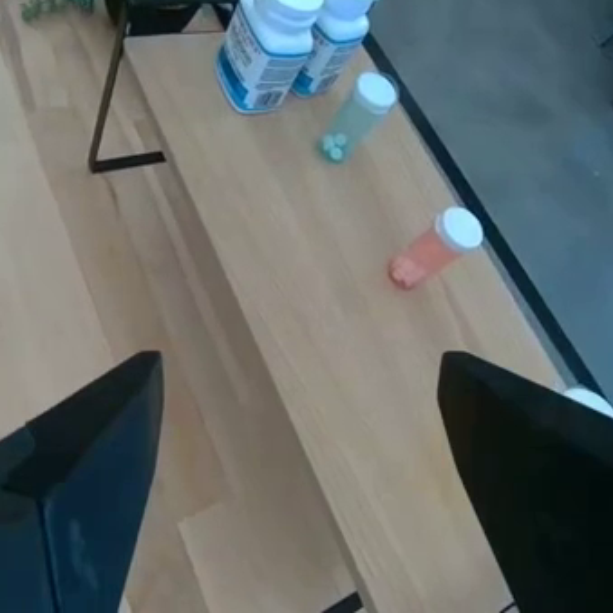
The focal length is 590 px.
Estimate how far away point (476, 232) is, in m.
0.329
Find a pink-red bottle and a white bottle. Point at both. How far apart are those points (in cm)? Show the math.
Pink-red bottle: pixel (452, 235), depth ~ 32.5 cm
White bottle: pixel (264, 53), depth ~ 34.7 cm
Difference in the image plane ~ 15.2 cm
Depth difference = 34.7 - 32.5 = 2.2 cm
Distance = sqrt(difference in the image plane**2 + depth difference**2) = sqrt(15.2**2 + 2.2**2) = 15.4 cm
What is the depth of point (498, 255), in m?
1.953
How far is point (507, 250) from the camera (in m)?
1.980
